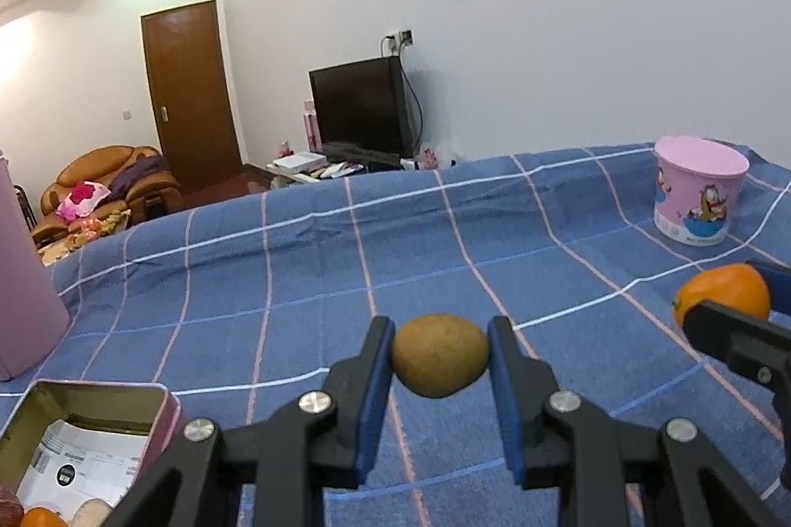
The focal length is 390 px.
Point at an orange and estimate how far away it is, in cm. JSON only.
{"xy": [737, 284], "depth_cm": 10.8}
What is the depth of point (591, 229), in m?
0.373
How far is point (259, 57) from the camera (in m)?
2.894
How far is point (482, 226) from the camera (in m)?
0.369
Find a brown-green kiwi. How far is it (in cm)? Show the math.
Position in the image: (438, 353)
Edges: (397, 374), (482, 332)
Size in pixels = √((482 - 397)² + (374 - 332)²) = 95 px
Actual size ≈ 2.7 cm
Distance from the camera = focal length × actual size / size in pixels = 390 × 2.7 / 95 = 11.1 cm
